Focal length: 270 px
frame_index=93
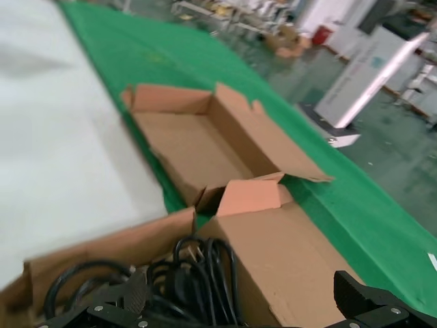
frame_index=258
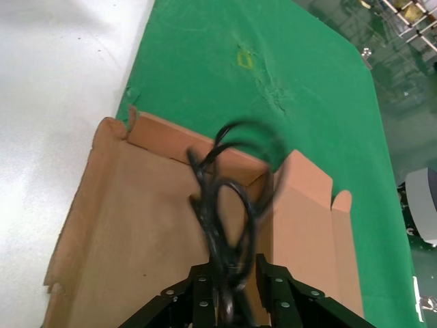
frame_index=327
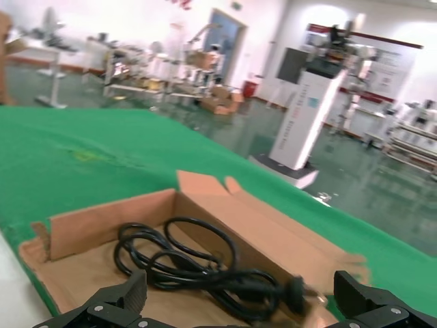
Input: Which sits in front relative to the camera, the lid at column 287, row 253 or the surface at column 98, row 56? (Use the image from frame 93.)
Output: lid at column 287, row 253
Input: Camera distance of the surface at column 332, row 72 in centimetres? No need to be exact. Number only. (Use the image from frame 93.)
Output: 516
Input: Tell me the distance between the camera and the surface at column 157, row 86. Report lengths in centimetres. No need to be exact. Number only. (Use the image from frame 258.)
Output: 36
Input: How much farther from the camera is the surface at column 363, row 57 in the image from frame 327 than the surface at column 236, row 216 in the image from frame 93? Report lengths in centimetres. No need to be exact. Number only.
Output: 184
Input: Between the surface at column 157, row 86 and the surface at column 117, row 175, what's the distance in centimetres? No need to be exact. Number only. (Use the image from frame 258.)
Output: 14
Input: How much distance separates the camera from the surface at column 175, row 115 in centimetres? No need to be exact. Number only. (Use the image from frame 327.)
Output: 398
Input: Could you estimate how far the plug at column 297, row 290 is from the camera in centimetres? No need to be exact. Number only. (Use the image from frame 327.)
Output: 27
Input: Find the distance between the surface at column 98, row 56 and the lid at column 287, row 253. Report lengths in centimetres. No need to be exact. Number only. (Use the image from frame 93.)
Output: 56
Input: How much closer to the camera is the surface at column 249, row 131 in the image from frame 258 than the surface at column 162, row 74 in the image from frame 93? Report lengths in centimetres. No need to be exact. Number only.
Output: 23
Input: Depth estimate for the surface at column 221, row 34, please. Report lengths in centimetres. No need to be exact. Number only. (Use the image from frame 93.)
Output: 412
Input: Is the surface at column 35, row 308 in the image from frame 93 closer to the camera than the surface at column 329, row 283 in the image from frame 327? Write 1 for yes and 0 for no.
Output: 1
